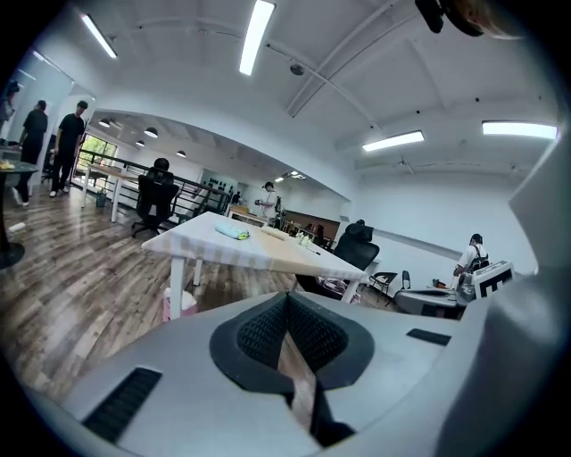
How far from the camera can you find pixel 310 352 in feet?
0.24

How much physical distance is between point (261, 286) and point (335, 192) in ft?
11.67

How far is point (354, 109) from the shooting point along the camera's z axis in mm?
2163

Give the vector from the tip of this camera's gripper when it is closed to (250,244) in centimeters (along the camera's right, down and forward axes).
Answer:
(-19.3, 3.5, 59.9)

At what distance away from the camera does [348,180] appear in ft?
13.46

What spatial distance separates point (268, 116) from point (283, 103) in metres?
0.55

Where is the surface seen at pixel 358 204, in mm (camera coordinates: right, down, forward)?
(2444, -761, 4138)

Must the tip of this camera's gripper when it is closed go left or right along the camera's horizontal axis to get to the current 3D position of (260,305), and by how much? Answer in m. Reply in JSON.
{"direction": "left", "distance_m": 0.024}

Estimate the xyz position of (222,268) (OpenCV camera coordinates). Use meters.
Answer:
(-0.883, 0.578, 1.778)

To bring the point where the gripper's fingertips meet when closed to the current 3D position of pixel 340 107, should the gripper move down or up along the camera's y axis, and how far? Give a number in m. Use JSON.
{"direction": "up", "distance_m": 2.718}

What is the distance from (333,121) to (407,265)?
4.03 meters

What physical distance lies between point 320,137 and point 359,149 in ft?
3.83

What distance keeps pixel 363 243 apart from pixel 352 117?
2977mm

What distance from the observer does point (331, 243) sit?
4554 millimetres

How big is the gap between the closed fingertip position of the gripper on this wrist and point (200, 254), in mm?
554

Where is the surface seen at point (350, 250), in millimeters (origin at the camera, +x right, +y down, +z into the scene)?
(799, 278, 1543)

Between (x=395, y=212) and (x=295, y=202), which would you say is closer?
(x=395, y=212)

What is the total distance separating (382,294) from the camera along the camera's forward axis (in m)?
2.76

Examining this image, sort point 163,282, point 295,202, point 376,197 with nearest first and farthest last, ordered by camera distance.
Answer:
point 163,282 → point 376,197 → point 295,202

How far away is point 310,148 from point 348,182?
66.81 inches

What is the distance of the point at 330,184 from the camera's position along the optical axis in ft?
12.70

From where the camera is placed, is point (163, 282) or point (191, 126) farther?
point (191, 126)

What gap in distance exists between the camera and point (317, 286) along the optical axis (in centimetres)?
123.1

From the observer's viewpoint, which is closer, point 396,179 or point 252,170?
point 396,179

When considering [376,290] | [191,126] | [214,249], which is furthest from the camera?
[376,290]

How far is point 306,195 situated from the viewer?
6039mm

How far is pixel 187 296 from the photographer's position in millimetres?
706
